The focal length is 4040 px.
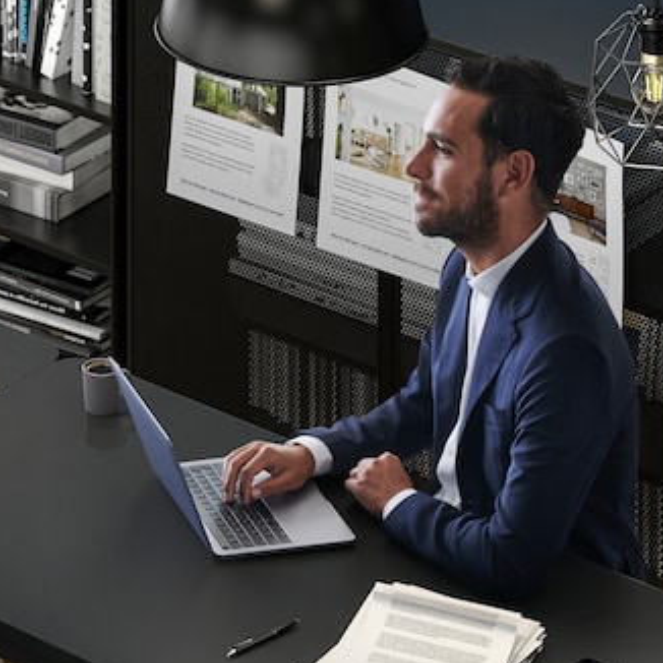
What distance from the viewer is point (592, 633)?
228 inches

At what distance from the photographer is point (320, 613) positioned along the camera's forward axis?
19.2 feet

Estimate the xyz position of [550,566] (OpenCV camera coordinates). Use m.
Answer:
(0.32, 0.34, 5.84)

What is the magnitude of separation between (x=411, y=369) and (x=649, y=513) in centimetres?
71

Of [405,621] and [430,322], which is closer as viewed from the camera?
[405,621]

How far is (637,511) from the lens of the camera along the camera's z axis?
714cm

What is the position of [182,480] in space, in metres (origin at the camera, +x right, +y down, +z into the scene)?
(-0.23, 0.23, 6.09)

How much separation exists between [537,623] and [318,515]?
55 cm

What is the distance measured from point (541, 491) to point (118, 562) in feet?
2.25

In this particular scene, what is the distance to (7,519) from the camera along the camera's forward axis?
6217 millimetres

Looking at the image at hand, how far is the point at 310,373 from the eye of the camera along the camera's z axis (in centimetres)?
789

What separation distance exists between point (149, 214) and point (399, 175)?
35.9 inches

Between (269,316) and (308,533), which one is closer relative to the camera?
(308,533)

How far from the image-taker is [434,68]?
7.17m

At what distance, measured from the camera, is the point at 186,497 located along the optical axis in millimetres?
6099

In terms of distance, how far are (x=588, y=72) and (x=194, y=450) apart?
0.98 metres

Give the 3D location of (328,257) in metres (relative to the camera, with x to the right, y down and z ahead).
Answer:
(-0.01, -0.14, 7.66)

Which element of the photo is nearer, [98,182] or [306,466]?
[306,466]

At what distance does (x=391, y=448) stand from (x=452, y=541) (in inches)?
20.0

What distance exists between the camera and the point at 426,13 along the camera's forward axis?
23.7 ft

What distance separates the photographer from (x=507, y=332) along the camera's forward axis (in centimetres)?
597
